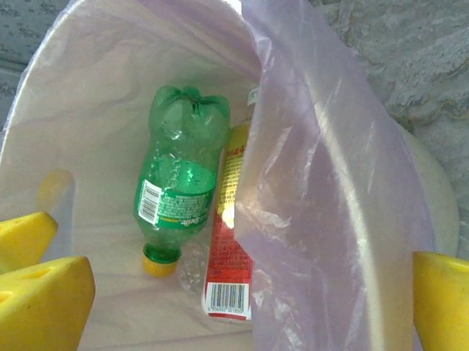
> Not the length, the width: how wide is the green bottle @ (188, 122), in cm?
Somewhere near 5.7 cm.
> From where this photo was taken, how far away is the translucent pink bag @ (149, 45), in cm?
It's about 21.1 cm away.
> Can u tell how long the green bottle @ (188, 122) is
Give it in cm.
I'd put the green bottle @ (188, 122) at 14.9 cm.
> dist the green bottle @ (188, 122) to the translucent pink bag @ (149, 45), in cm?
Just about 6.1 cm.
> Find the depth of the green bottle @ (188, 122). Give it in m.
About 0.245 m from the camera.
